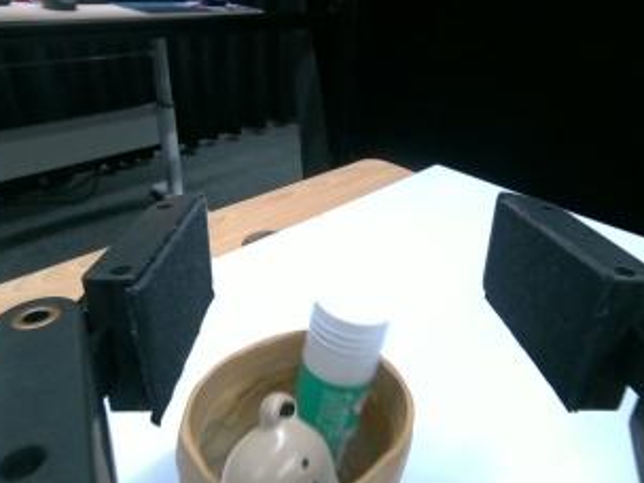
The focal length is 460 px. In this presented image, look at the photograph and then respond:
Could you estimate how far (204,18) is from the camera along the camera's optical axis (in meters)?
1.08

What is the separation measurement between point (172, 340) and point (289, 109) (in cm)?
282.7

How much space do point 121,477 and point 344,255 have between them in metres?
0.22

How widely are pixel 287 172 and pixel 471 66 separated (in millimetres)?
1281

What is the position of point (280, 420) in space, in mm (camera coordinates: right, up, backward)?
(-10, -44, -112)

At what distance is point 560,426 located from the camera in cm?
24.0

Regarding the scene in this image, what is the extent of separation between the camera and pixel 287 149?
2.50 metres

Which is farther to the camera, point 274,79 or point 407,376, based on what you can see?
point 274,79

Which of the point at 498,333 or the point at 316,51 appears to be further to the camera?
the point at 316,51

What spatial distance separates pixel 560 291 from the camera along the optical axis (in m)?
0.09

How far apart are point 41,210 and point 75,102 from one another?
1.491 feet

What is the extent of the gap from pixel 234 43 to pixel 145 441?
2.40m

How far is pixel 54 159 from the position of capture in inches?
59.83

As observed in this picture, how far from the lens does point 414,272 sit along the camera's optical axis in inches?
14.04

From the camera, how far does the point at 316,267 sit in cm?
35.5

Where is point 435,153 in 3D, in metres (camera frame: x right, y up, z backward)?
(0.288, 0.224, -1.174)

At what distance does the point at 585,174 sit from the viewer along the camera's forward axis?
2.902 ft

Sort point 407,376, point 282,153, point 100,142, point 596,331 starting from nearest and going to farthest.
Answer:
point 596,331
point 407,376
point 100,142
point 282,153

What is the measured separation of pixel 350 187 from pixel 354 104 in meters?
0.90

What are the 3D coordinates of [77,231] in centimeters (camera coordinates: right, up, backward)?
(-89.1, 3.5, -165.2)

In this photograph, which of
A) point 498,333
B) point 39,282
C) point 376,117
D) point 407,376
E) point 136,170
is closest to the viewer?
point 407,376

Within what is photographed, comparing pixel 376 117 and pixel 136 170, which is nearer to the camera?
pixel 376 117

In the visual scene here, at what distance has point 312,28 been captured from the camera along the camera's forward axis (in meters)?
1.32
